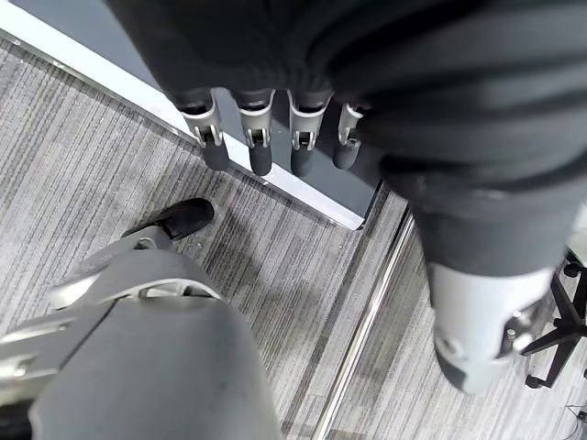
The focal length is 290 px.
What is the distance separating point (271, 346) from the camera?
27.26 inches

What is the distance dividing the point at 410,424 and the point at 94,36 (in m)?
1.20

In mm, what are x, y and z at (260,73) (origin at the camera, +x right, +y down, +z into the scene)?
(-11, -44, 78)

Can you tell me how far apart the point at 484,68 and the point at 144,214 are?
0.60 m

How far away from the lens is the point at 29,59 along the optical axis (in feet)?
1.51

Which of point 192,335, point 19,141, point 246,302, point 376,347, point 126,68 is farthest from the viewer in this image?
point 376,347

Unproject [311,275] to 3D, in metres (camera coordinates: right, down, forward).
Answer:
(0.029, 0.097, 0.713)

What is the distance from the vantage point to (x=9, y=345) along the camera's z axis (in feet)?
0.46

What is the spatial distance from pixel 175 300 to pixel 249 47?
152 mm

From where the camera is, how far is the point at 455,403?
1013mm

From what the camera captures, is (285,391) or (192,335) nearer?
(192,335)

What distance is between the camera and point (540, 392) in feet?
3.90

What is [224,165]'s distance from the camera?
17.4 centimetres

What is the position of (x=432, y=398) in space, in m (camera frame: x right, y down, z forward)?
(0.441, 0.538, 0.957)

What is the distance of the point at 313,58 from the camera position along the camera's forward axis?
63 mm

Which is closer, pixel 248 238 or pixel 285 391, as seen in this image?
pixel 248 238

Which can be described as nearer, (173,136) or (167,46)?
(167,46)

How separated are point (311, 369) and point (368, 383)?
20.6 cm

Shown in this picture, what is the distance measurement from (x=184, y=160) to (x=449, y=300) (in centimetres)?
58.6

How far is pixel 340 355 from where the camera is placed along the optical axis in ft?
2.56

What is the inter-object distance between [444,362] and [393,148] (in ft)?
0.20

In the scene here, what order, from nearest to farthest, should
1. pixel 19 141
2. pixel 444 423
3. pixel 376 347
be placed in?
pixel 19 141, pixel 376 347, pixel 444 423

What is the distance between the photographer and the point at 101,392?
11.4cm
